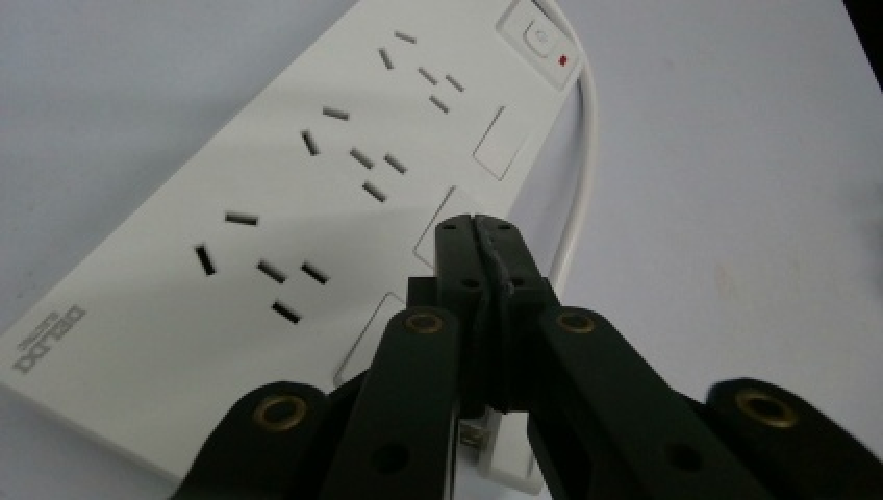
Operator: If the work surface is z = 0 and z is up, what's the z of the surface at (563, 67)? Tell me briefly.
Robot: Measured up from the work surface, the surface at (563, 67) is at 2.6 cm.
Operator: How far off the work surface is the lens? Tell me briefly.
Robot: The camera is 14.7 cm above the work surface.
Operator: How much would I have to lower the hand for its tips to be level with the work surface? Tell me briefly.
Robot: The fingertips are 5.7 cm off the work surface.
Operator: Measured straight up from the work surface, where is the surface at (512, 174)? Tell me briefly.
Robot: Measured up from the work surface, the surface at (512, 174) is at 2.5 cm.
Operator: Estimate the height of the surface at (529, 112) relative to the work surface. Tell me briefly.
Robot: Measured up from the work surface, the surface at (529, 112) is at 2.5 cm.
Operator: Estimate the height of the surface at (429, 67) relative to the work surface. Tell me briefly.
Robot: Measured up from the work surface, the surface at (429, 67) is at 2.5 cm.
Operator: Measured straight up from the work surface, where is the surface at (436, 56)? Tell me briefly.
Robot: Measured up from the work surface, the surface at (436, 56) is at 2.5 cm.
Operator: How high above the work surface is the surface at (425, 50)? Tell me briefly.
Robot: The surface at (425, 50) is 2.5 cm above the work surface.
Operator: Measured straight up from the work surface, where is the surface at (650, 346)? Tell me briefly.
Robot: Relative to the work surface, the height of the surface at (650, 346) is 0.0 cm.
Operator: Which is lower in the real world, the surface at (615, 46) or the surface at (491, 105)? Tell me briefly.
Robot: The one that's lower is the surface at (615, 46).
